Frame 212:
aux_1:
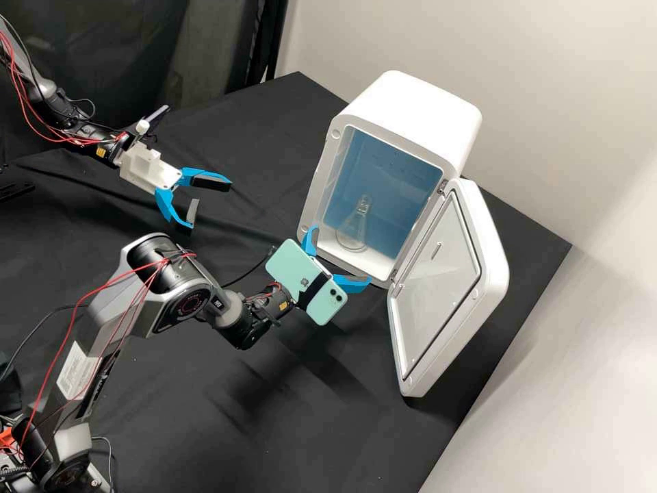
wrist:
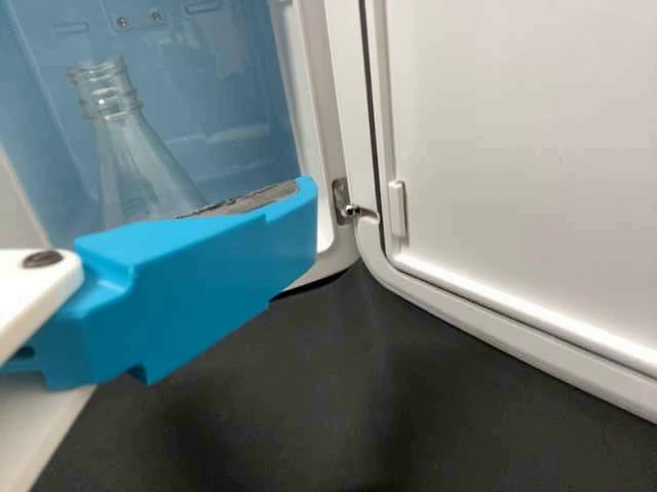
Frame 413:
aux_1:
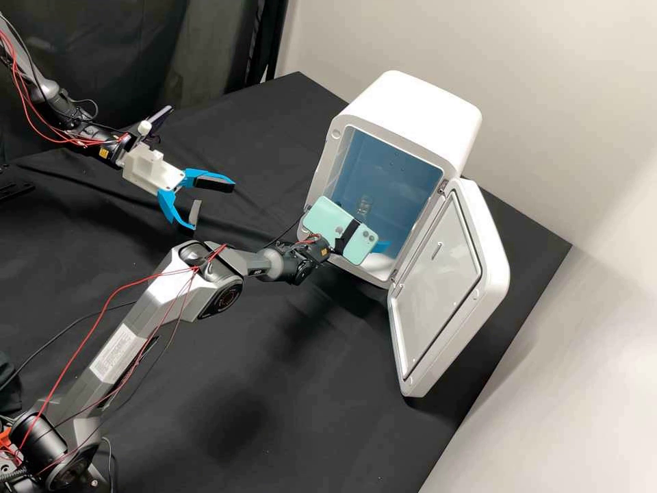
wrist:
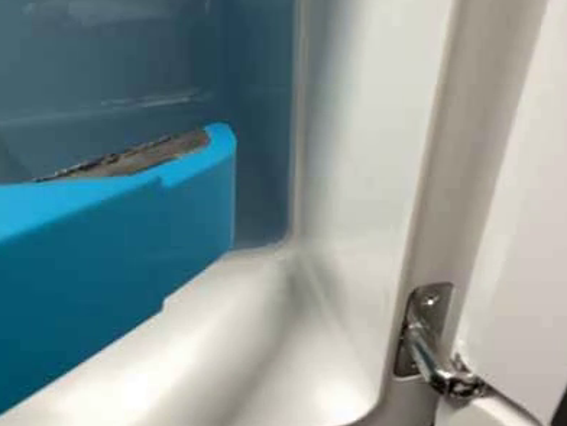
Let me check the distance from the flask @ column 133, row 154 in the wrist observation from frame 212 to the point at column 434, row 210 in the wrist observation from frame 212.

Roughly 0.211 meters in a straight line.

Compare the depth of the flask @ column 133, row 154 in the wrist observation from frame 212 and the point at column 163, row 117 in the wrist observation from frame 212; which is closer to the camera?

That would be the flask @ column 133, row 154 in the wrist observation from frame 212.

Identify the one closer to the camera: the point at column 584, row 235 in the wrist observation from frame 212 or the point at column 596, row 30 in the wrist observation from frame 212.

The point at column 596, row 30 in the wrist observation from frame 212 is the nearer one.

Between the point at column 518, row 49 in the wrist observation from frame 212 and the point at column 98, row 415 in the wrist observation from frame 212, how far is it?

I get 0.284 meters.

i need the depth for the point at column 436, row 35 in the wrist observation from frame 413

0.128 meters.

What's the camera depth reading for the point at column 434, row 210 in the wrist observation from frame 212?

Estimated at 0.250 meters.

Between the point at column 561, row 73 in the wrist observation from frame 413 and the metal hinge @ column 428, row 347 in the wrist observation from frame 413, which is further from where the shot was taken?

The more distant is the metal hinge @ column 428, row 347 in the wrist observation from frame 413.

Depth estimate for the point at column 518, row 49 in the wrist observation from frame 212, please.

Roughly 0.179 meters.

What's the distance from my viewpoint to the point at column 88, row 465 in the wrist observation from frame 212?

Around 0.231 meters.

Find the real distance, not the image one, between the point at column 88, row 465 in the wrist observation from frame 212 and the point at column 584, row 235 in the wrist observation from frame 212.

Just about 0.261 meters.

